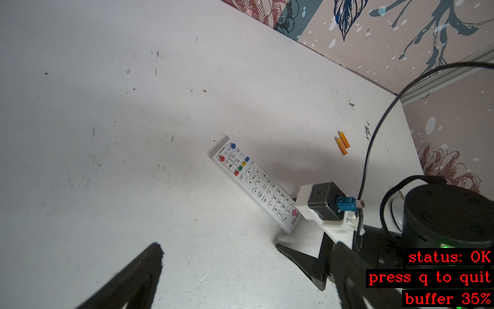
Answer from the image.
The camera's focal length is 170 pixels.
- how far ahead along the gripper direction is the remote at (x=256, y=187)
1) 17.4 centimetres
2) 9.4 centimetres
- 1) 17.4 centimetres
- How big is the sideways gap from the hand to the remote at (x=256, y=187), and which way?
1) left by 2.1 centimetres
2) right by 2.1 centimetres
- 2) right by 2.1 centimetres
